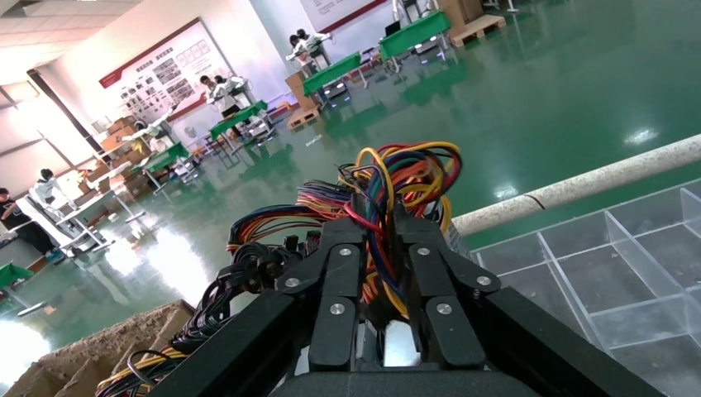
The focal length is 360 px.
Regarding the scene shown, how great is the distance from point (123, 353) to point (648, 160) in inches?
26.11

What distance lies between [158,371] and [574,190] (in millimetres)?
467

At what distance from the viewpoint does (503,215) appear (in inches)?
17.95

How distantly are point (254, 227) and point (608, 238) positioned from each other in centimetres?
40.5

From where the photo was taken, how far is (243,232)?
13.68 inches

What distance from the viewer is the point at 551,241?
440 mm

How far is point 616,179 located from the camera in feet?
1.375

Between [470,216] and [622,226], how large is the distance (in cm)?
16.5

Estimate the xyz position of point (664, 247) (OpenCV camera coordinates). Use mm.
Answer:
(344, 50, 395)

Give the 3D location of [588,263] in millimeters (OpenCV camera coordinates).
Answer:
(278, 72, 421)

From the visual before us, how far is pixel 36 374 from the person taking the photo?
455 mm

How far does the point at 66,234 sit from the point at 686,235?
5713 millimetres

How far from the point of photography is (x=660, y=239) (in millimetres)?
403

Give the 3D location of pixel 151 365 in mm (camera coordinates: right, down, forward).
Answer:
(-159, 128, 281)

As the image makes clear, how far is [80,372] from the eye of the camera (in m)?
0.423

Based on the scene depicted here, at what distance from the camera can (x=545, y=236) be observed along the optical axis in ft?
1.447

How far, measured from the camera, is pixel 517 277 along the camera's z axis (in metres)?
0.451
